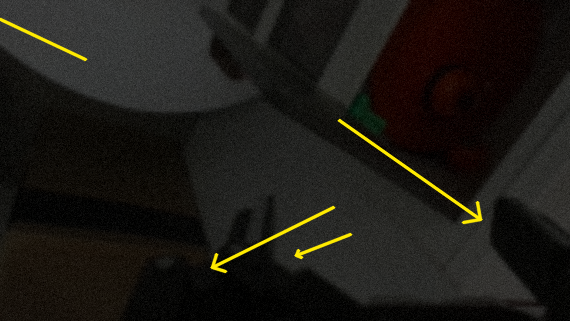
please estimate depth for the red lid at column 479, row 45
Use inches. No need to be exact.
~20 inches
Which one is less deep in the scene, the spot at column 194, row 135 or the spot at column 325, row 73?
The spot at column 325, row 73
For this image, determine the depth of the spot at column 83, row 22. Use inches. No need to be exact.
~34 inches
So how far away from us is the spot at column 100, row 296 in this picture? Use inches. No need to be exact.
~43 inches
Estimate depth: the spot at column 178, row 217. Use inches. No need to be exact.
~54 inches
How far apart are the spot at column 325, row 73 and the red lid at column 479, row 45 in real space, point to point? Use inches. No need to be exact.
~8 inches
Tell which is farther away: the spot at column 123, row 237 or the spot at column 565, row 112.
The spot at column 123, row 237
